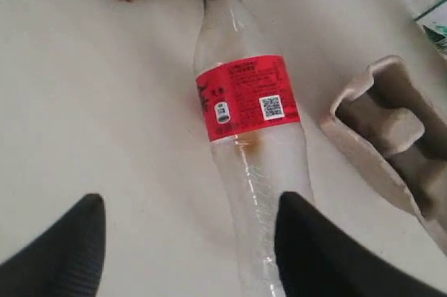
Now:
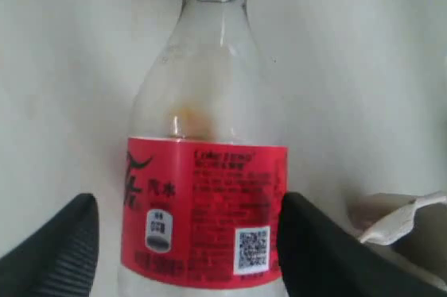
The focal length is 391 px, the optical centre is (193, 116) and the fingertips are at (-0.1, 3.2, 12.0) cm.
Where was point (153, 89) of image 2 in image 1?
[200, 51]
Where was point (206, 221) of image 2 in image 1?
[243, 99]
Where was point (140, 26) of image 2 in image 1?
[185, 26]
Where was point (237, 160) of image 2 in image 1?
[250, 65]
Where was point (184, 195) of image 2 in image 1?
[228, 90]
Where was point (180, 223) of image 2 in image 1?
[231, 104]
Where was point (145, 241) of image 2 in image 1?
[217, 121]
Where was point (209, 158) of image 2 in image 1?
[235, 68]
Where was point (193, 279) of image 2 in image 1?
[245, 128]
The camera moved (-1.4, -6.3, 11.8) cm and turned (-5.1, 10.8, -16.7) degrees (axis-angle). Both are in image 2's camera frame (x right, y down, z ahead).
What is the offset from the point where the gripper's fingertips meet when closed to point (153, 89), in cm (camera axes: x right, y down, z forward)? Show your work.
Match in image 1: (200, 51)
Lens distortion: small
Without the rotation = (200, 51) rotated by (5.1, -10.8, 16.7) degrees = (150, 8)
Shift in y = 8 - 89 = -81 px
Pixels from centre = 8 - 116 = -108 px
Depth = (focal length × move down - pixels from centre × move ahead) / shift = (391 × (-6.3) - (-108) × 11.8) / (-81) = (-2463.3 - (-1274.4)) / (-81) = -1188.9 / (-81) = 14.7 cm
Right of the camera = (x - centre x) × depth / focal length = (153 - 193) × 14.7 / 391 = -1.5 cm
Down from the camera = (y - centre y) × depth / focal length = (89 - 116) × 14.7 / 391 = -1.0 cm
From the fingertips = (right, down, depth) - fingertips = (-1.5, -1.0, 14.7) - (-0.1, 3.2, 12.0) = (-1.4, -4.2, 2.7) cm
Between the fingers? no
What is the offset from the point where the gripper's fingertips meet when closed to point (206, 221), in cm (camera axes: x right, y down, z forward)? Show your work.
Match in image 1: (243, 99)
Lens distortion: small
Without the rotation = (243, 99) rotated by (5.1, -10.8, 16.7) degrees = (178, 69)
Shift in y = 69 - 221 = -152 px
Pixels from centre = 69 - 116 = -47 px
Depth = (focal length × move down - pixels from centre × move ahead) / shift = (391 × (-6.3) - (-47) × 11.8) / (-152) = (-2463.3 - (-554.6)) / (-152) = -1908.7 / (-152) = 12.6 cm
Right of the camera = (x - centre x) × depth / focal length = (206 - 193) × 12.6 / 391 = 0.4 cm
Down from the camera = (y - centre y) × depth / focal length = (221 - 116) × 12.6 / 391 = 3.4 cm
From the fingertips = (right, down, depth) - fingertips = (0.4, 3.4, 12.6) - (-0.1, 3.2, 12.0) = (0.5, 0.2, 0.6) cm
Between the fingers? yes
